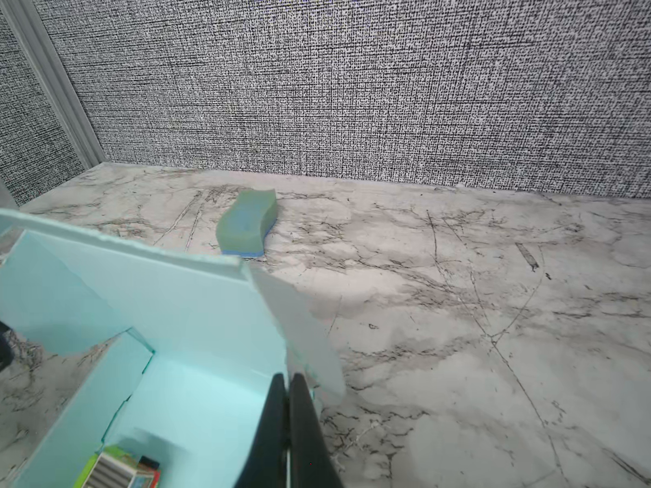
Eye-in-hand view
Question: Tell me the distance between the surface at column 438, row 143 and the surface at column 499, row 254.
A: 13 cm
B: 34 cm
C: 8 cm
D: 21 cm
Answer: D

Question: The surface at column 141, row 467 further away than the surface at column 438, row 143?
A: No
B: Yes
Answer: A

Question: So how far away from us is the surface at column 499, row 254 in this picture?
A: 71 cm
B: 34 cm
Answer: B

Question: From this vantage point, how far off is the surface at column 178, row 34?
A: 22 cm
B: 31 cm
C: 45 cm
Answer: C

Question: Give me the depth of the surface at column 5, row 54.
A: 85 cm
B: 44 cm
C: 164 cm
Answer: B

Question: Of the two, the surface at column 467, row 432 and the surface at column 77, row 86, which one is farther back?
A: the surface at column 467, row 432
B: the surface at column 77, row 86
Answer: B

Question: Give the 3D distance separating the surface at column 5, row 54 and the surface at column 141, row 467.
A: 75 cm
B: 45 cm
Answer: A

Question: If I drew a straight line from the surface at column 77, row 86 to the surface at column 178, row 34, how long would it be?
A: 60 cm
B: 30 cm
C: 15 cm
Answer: B

